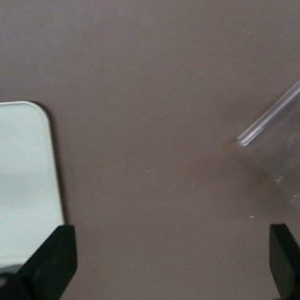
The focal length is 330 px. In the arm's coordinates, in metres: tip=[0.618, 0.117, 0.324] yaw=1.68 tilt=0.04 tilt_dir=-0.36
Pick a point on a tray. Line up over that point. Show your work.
Tray: pixel (3, 156)
Spot straight below the gripper: (193, 114)
Offset right in the picture ≈ -0.287 m
Offset up in the picture ≈ -0.059 m
Picture right, in the arm's axes = (cos(yaw), sin(yaw)) = (cos(1.68), sin(1.68)) = (-0.109, 0.994)
Picture up, in the arm's axes = (-sin(yaw), cos(yaw)) = (-0.994, -0.109)
Move = offset right × picture right + offset up × picture up = -0.287 × (-0.109, 0.994) + (-0.059) × (-0.994, -0.109) = (0.090, -0.279) m
New position = tip + move = (0.618, 0.117) + (0.090, -0.279) = (0.708, -0.162) m
Distance to move = √(0.090² + (-0.279)²) = 0.293 m
Lined up before moving (within 0.02 m)? 0.293 ≥ 0.02, so no
